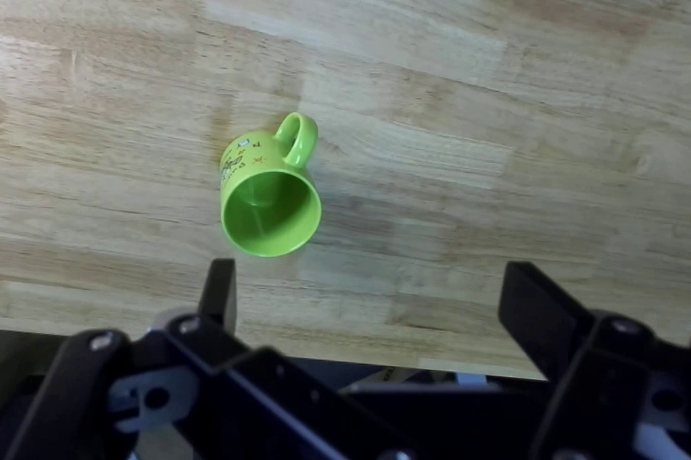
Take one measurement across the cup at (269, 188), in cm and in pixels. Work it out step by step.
Actual span ≈ 11.8 cm
Edges: (267, 131), (272, 256)
Span in the image = √((272 − 267)² + (256 − 131)²) = 125 px
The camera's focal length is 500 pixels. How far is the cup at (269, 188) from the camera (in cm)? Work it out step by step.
Distance = focal length × actual span / span in the image = 500 × 11.8 / 125 = 47.2 cm
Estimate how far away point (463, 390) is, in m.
0.10
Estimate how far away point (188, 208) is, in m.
0.51
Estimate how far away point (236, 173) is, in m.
0.41
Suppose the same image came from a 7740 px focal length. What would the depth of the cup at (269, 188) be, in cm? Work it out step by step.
Distance = focal length × actual span / span in the image = 7740 × 11.8 / 125 = 730.7 cm
